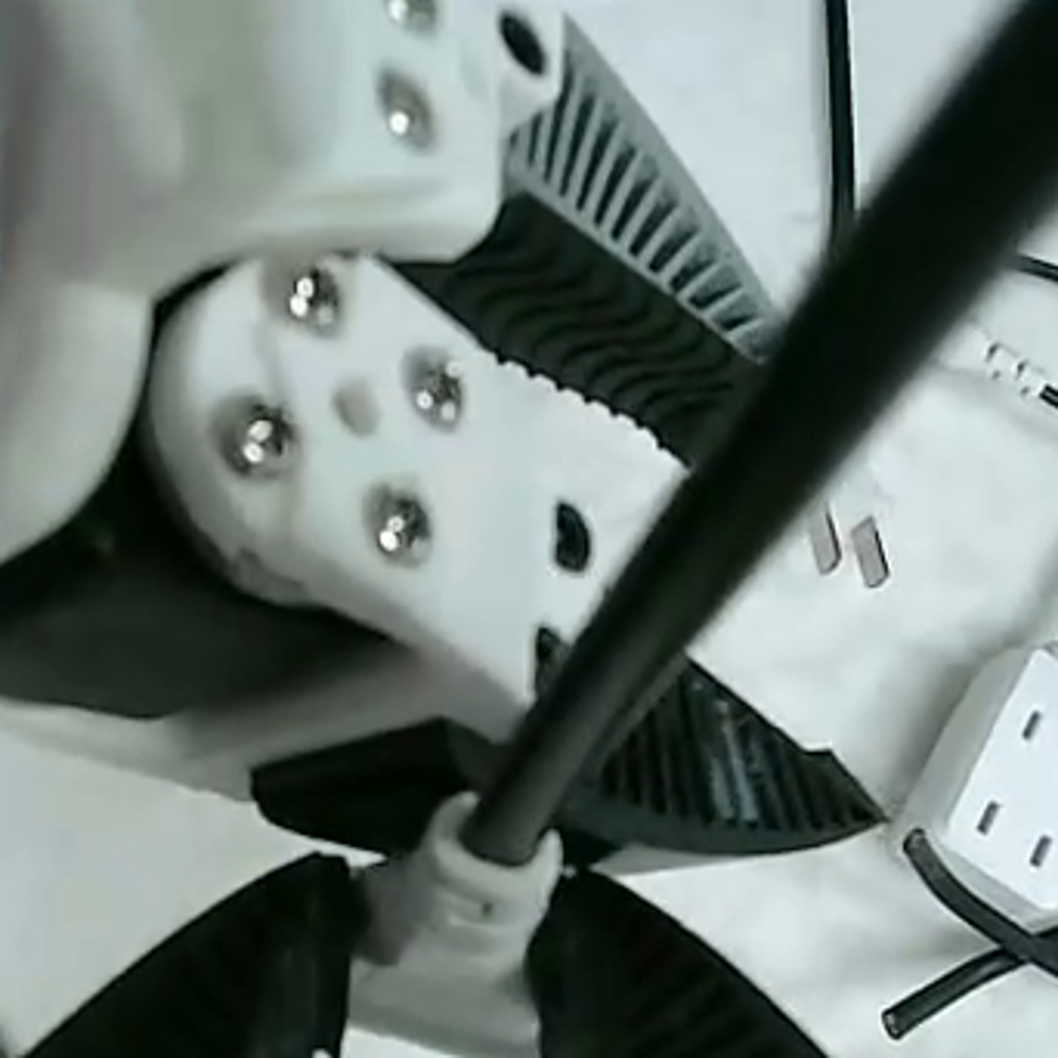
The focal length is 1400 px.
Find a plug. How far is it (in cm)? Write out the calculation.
Location: (462, 957)
Endpoints: (370, 916), (533, 937)
Apparent size = √((533 - 370)² + (937 - 916)²) = 164 px
Real size ≈ 1.6 cm
Distance from the camera = focal length × real size / apparent size = 1400 × 1.6 / 164 = 13.7 cm
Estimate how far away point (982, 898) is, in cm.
27.3
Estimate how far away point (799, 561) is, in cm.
30.4
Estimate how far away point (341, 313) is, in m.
0.101
